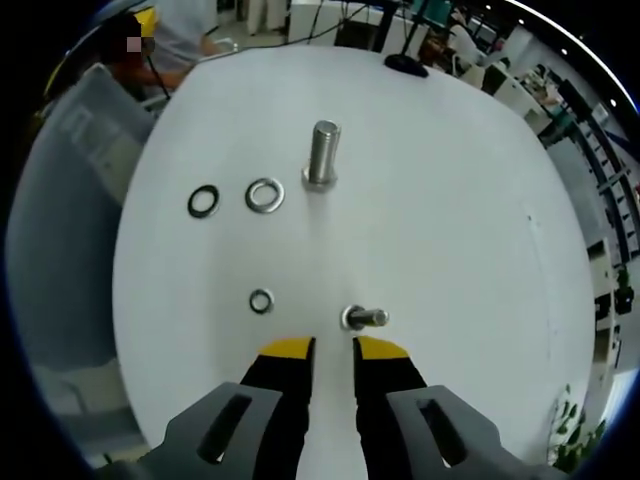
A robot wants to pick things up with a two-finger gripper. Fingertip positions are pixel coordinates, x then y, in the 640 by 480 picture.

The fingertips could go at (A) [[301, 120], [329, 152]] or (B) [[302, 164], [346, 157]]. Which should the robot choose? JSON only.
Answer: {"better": "B", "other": "finger_hits_object"}

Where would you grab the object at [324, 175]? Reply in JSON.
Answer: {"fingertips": [[290, 146], [355, 166]]}

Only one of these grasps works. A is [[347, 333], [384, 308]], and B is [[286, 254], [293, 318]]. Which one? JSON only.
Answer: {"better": "A", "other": "misses"}

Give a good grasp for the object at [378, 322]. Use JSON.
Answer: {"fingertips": [[358, 287], [367, 349]]}

